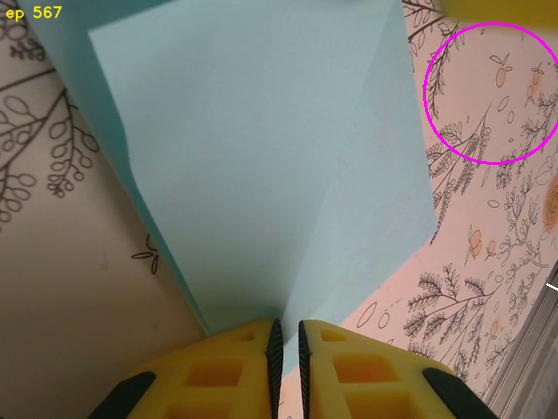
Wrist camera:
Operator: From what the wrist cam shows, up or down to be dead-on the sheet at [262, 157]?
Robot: up
